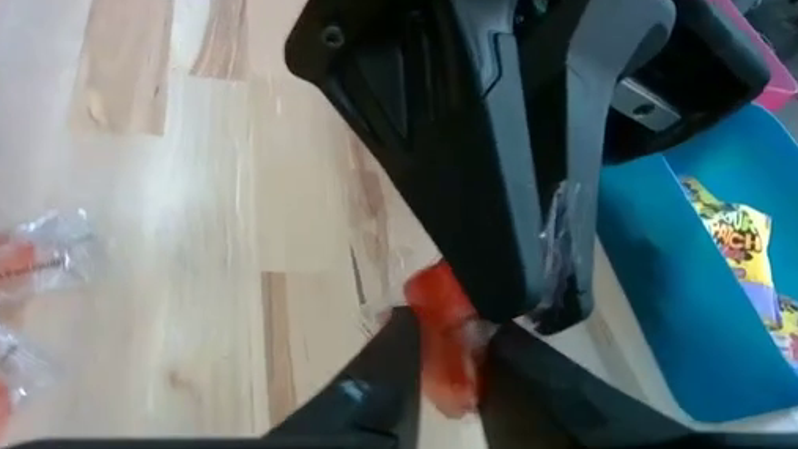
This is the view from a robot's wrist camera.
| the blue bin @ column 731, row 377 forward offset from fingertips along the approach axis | 9.8 centimetres |
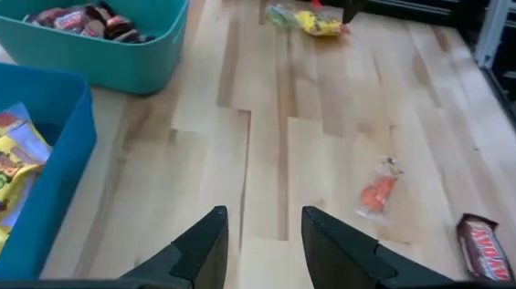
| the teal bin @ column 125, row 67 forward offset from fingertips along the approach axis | 21.4 centimetres |
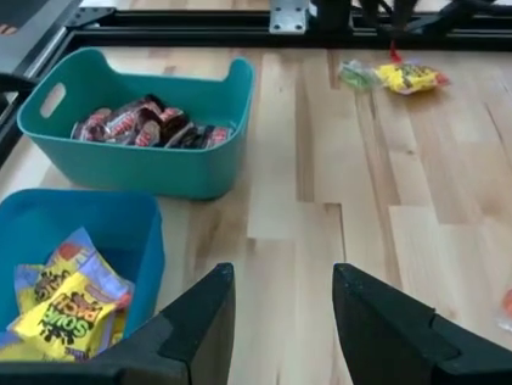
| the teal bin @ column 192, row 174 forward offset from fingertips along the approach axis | 23.3 centimetres |
